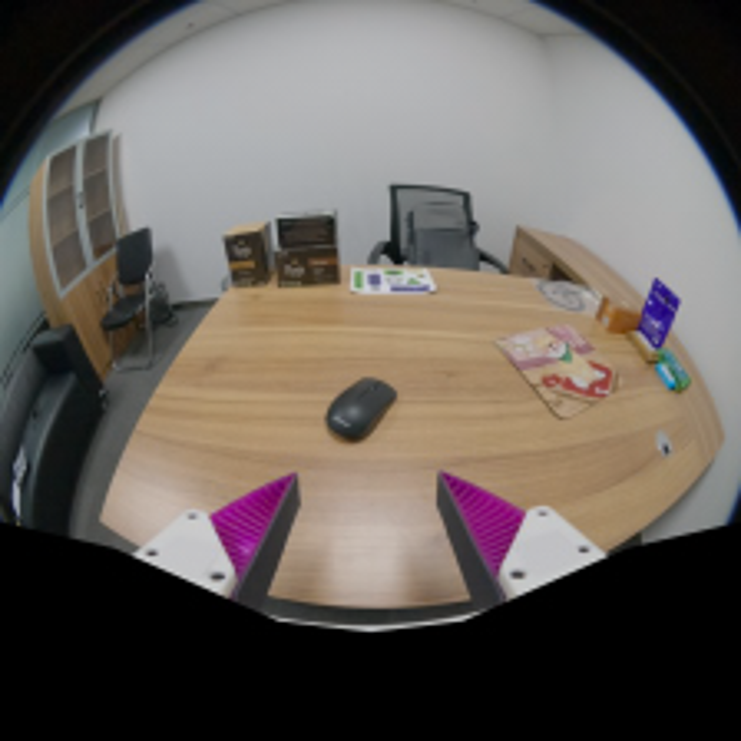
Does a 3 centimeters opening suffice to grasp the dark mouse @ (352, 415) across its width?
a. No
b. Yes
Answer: a
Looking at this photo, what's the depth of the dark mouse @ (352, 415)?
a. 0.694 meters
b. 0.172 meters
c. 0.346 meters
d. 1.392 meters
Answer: c
